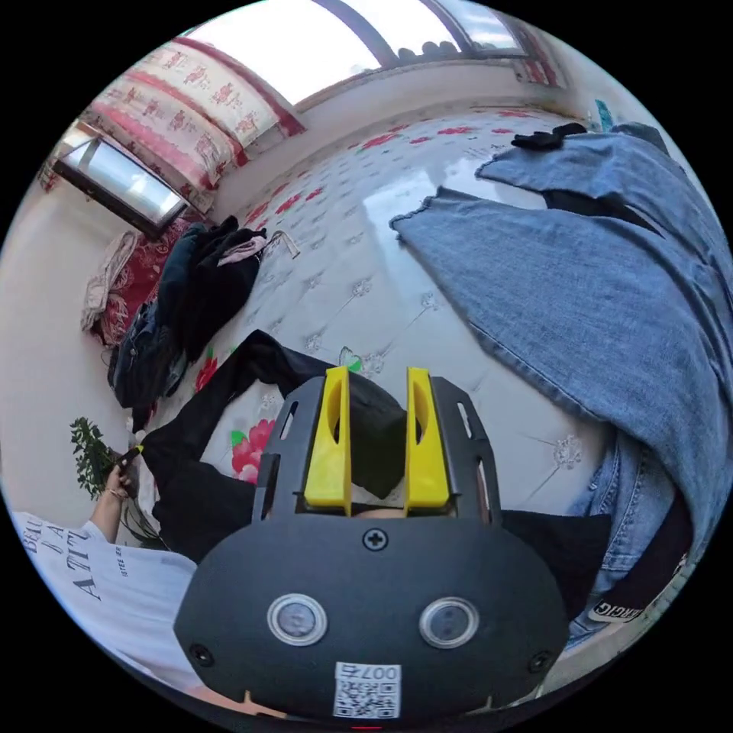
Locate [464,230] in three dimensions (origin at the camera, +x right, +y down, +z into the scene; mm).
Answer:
(170, -244, 297)

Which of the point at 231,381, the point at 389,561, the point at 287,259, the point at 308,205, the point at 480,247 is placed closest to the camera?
the point at 389,561

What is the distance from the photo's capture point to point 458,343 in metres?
0.248

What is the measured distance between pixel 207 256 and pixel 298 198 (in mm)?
616

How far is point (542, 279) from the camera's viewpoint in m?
0.214

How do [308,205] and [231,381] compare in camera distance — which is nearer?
[231,381]

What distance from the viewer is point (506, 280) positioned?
23.9 centimetres

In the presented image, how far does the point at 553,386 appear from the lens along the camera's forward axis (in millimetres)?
175

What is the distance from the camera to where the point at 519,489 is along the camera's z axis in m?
0.167

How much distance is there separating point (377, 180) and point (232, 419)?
0.773 metres

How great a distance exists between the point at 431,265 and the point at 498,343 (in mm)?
152

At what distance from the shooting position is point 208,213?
1.165m

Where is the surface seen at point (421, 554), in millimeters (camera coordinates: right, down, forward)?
(14, 43, 40)

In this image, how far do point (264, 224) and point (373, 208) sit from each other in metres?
0.706

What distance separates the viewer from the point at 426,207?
1.151ft

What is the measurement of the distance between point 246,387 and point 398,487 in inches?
14.24

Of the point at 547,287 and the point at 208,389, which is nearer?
the point at 547,287

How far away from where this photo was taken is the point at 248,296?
1.854ft

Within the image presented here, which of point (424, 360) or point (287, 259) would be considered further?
point (287, 259)

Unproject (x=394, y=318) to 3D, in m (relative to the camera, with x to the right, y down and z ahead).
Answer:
(0.042, -0.080, 0.303)

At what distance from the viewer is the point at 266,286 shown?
53.0 cm

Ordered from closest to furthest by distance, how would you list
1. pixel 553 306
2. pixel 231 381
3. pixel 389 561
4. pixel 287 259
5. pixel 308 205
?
pixel 389 561
pixel 553 306
pixel 231 381
pixel 287 259
pixel 308 205

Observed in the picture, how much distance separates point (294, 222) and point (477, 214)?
630mm
